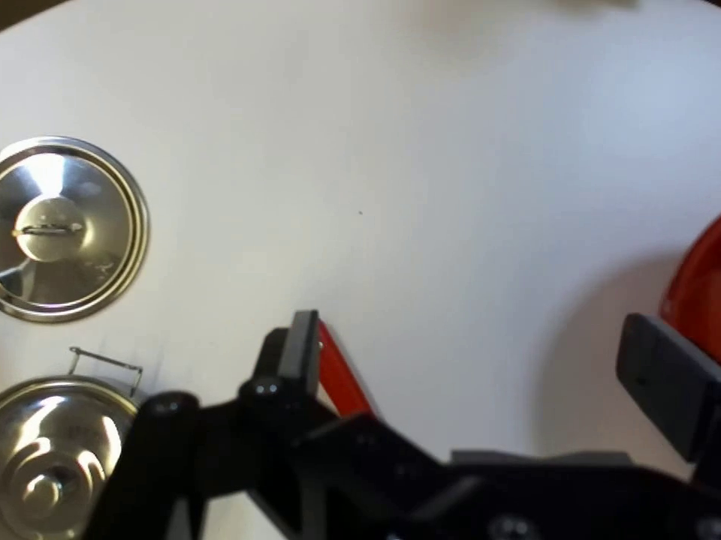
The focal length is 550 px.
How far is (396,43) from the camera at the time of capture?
31.7 centimetres

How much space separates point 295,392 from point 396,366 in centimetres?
19.4

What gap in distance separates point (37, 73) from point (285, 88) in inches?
5.46

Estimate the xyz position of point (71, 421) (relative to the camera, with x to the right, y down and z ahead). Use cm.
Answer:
(-13.7, 7.2, 26.3)

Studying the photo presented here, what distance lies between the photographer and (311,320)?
0.152 metres

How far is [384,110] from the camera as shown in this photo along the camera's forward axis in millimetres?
315

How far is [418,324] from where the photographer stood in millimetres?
307

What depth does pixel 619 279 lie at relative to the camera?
0.310 m

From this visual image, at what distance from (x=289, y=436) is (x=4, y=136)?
299mm

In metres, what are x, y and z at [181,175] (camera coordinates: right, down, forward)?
(-0.101, -0.053, 0.311)

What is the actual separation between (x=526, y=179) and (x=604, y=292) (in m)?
0.077

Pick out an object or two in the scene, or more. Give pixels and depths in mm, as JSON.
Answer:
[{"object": "lidded pot", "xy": [37, 464], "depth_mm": 256}]

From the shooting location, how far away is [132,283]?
30.8 centimetres

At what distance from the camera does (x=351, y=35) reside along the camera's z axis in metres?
0.316

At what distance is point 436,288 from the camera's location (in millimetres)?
308
